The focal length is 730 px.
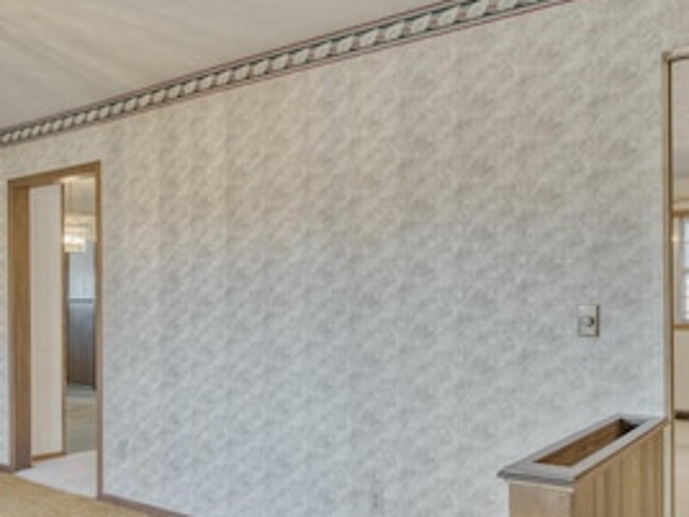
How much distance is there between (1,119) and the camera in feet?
17.3

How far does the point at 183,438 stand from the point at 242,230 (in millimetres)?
1288

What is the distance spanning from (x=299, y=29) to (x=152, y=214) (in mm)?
1561

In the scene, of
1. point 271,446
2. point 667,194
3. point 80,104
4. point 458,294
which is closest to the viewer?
point 667,194

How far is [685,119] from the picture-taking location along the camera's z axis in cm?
511

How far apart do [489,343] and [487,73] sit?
115 centimetres

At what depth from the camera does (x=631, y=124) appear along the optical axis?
2732mm

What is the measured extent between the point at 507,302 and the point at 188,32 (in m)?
2.02

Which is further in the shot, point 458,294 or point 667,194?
point 458,294

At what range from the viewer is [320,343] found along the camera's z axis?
142 inches

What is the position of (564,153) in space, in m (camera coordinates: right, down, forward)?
(0.88, -0.41, 2.88)

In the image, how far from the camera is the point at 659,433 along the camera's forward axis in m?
2.50

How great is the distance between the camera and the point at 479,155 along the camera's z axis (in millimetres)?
3115

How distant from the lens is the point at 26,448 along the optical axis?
18.1ft

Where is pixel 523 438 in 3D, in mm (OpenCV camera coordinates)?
(743, 747, 2926)

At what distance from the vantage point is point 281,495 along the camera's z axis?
3.73 m

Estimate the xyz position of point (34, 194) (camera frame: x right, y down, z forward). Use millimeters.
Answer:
(-2475, -500, 5979)

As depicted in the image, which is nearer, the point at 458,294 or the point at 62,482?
the point at 458,294

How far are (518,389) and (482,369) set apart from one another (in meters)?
0.18

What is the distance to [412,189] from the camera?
3312mm

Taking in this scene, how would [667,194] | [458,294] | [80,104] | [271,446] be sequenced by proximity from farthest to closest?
[80,104], [271,446], [458,294], [667,194]

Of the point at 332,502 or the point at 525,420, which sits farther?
the point at 332,502

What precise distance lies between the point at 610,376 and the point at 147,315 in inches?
112
